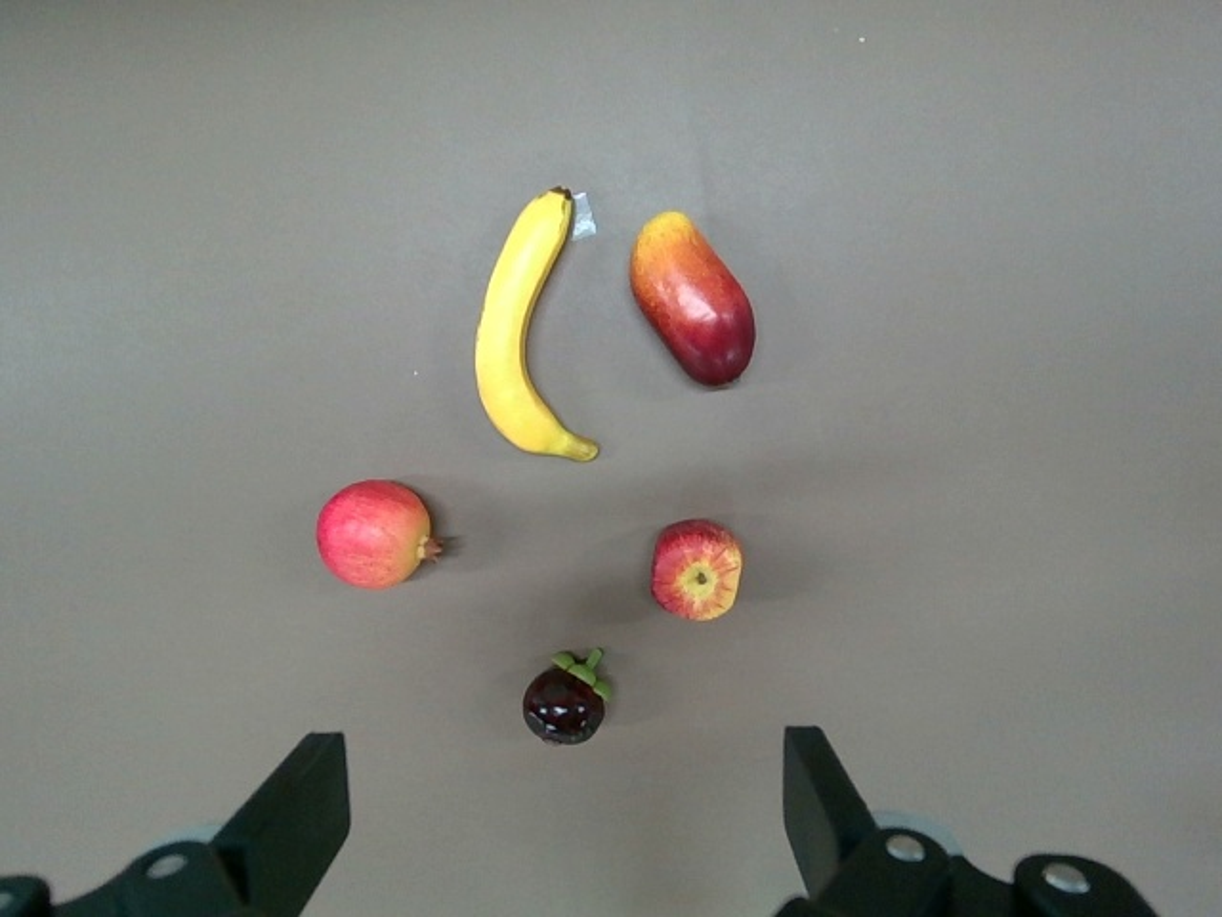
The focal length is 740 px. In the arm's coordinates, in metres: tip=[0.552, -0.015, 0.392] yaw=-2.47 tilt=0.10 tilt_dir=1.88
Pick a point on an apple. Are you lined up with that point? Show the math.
Apple: pixel (697, 553)
Where the gripper would land: (622, 452)
Offset right in the picture ≈ 0.052 m
Offset up in the picture ≈ -0.062 m
Picture right, in the arm's axes = (cos(yaw), sin(yaw)) = (cos(-2.47), sin(-2.47)) = (-0.783, -0.622)
Picture up, in the arm's axes = (-sin(yaw), cos(yaw)) = (0.622, -0.783)
Move = offset right × picture right + offset up × picture up = 0.052 × (-0.783, -0.622) + (-0.062) × (0.622, -0.783) = (-0.079, 0.016) m
Goal = tip + move = (0.552, -0.015) + (-0.079, 0.016) = (0.473, 0.001) m
Length of the move = √((-0.079)² + 0.016²) = 0.081 m
Lined up (within 0.02 m)? 0.081 ≥ 0.02, so no
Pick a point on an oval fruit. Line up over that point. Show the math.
Oval fruit: pixel (697, 306)
Where the gripper would land: (622, 452)
Offset right in the picture ≈ 0.052 m
Offset up in the picture ≈ 0.103 m
Picture right, in the arm's axes = (cos(yaw), sin(yaw)) = (cos(-2.47), sin(-2.47)) = (-0.783, -0.622)
Picture up, in the arm's axes = (-sin(yaw), cos(yaw)) = (0.622, -0.783)
Move = offset right × picture right + offset up × picture up = 0.052 × (-0.783, -0.622) + 0.103 × (0.622, -0.783) = (0.023, -0.113) m
Goal = tip + move = (0.552, -0.015) + (0.023, -0.113) = (0.575, -0.128) m
Length of the move = √(0.023² + (-0.113)²) = 0.115 m
Already lined up (within 0.02 m)? 0.115 ≥ 0.02, so no
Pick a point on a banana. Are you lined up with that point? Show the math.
Banana: pixel (524, 419)
Where the gripper would land: (622, 452)
Offset right in the picture ≈ -0.067 m
Offset up in the picture ≈ 0.029 m
Picture right, in the arm's axes = (cos(yaw), sin(yaw)) = (cos(-2.47), sin(-2.47)) = (-0.783, -0.622)
Picture up, in the arm's axes = (-sin(yaw), cos(yaw)) = (0.622, -0.783)
Move = offset right × picture right + offset up × picture up = -0.067 × (-0.783, -0.622) + 0.029 × (0.622, -0.783) = (0.070, 0.019) m
Goal = tip + move = (0.552, -0.015) + (0.070, 0.019) = (0.622, 0.004) m
Length of the move = √(0.070² + 0.019²) = 0.073 m
Lined up (within 0.02 m)? 0.073 ≥ 0.02, so no
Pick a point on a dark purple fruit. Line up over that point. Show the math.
Dark purple fruit: pixel (566, 698)
Where the gripper would land: (622, 452)
Offset right in the picture ≈ -0.043 m
Offset up in the picture ≈ -0.174 m
Picture right, in the arm's axes = (cos(yaw), sin(yaw)) = (cos(-2.47), sin(-2.47)) = (-0.783, -0.622)
Picture up, in the arm's axes = (-sin(yaw), cos(yaw)) = (0.622, -0.783)
Move = offset right × picture right + offset up × picture up = -0.043 × (-0.783, -0.622) + (-0.174) × (0.622, -0.783) = (-0.075, 0.163) m
Goal = tip + move = (0.552, -0.015) + (-0.075, 0.163) = (0.477, 0.148) m
Length of the move = √((-0.075)² + 0.163²) = 0.179 m
Already lined up (within 0.02 m)? 0.179 ≥ 0.02, so no
